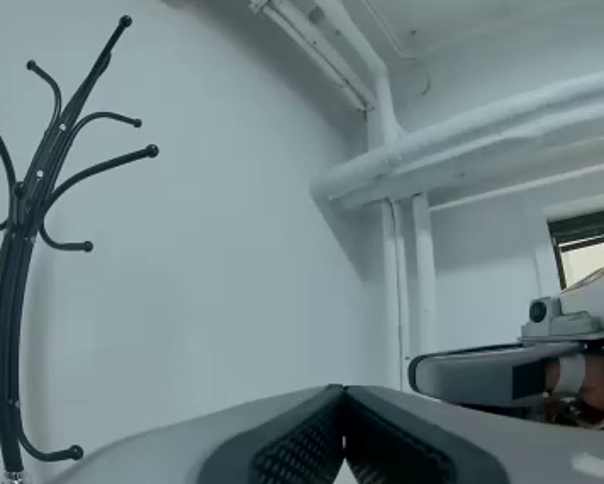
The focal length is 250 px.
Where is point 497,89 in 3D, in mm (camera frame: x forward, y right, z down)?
(1201, 1172, -984)

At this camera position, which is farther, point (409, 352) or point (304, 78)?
point (304, 78)

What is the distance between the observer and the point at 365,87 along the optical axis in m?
1.432

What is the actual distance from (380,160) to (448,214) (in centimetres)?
51.5

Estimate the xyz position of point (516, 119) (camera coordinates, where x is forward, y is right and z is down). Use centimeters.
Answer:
(81.1, 87.7, -53.9)

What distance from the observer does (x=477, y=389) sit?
91 millimetres

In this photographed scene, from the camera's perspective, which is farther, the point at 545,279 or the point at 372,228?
the point at 372,228

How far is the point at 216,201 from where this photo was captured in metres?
0.996

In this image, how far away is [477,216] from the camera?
1.180 metres

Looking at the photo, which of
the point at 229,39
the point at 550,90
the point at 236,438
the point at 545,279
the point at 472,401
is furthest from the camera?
the point at 229,39

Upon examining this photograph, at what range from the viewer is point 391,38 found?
1488 mm

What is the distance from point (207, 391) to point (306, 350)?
1.542ft

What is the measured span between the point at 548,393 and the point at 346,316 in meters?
1.302

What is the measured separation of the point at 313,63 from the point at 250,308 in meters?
1.803

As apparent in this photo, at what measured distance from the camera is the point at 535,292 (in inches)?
35.49

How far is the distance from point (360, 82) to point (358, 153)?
1.743 ft

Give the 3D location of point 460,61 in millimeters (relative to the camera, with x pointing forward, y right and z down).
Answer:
(1418, 1071, -1308)

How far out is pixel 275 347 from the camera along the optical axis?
3.265ft

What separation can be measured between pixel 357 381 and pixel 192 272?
3.323 ft

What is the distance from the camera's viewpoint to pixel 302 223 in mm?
1286

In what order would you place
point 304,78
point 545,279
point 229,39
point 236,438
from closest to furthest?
point 236,438 → point 545,279 → point 229,39 → point 304,78

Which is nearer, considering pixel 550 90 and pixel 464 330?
pixel 550 90

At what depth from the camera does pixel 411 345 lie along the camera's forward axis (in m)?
1.032
